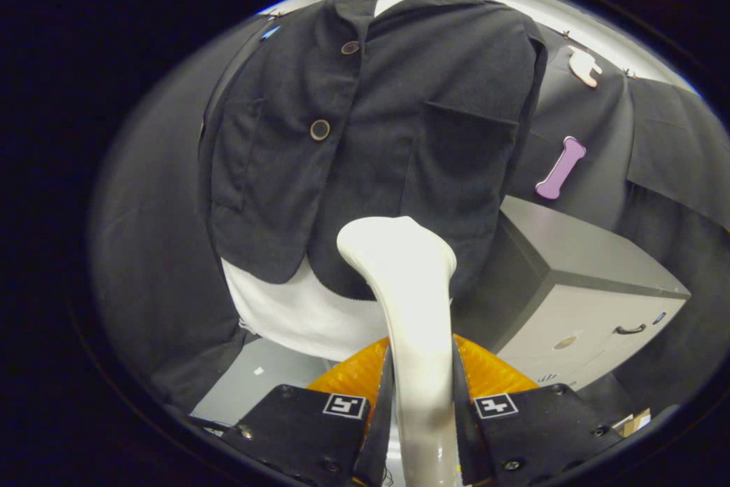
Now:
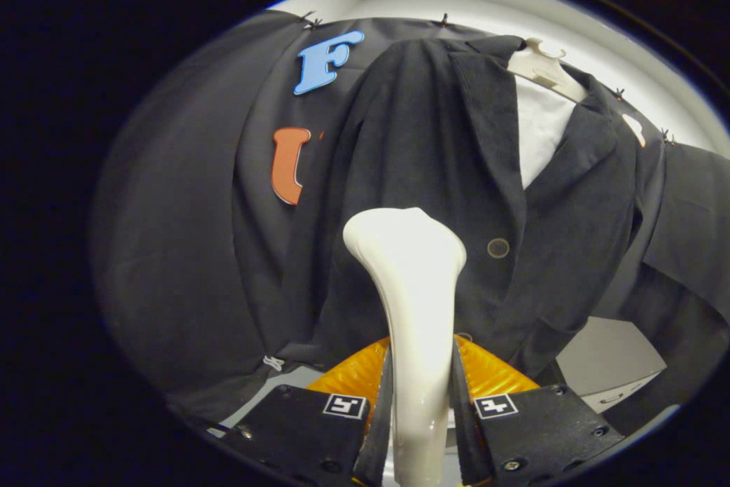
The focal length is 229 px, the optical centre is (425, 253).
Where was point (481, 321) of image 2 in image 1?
[328, 108]
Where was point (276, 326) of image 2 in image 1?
hidden
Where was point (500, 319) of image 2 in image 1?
[353, 107]
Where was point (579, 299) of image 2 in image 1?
[471, 91]
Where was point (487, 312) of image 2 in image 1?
[333, 98]
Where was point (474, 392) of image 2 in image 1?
on the gripper
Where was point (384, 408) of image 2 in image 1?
on the gripper
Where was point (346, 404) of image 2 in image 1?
on the gripper
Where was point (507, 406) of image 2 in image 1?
on the gripper
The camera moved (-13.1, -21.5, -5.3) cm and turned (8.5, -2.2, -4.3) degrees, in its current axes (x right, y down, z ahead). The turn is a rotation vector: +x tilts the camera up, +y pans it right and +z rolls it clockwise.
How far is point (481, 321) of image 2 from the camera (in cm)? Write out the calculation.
Match in image 1: (328, 108)
Lens distortion: too large to triangulate
Depth ≈ 23.1 cm
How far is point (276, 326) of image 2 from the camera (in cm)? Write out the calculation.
Match in image 1: hidden, so can't triangulate
Depth ≈ 90.5 cm
